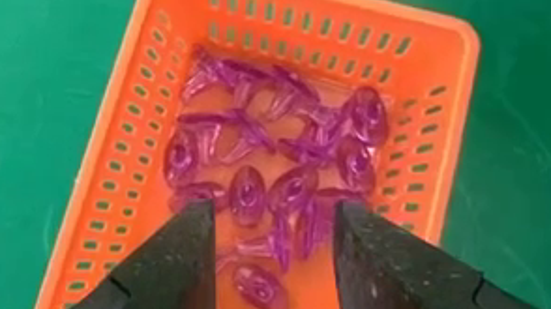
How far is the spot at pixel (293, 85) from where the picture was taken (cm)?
Approx. 25.0 centimetres
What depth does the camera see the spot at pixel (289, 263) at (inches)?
Approx. 9.5 inches
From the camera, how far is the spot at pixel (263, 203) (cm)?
Approx. 24.5 centimetres
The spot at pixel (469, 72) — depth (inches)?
Approx. 7.9 inches
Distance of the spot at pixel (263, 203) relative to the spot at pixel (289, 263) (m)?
Approx. 0.025 metres
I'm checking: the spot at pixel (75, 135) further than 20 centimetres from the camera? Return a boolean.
True
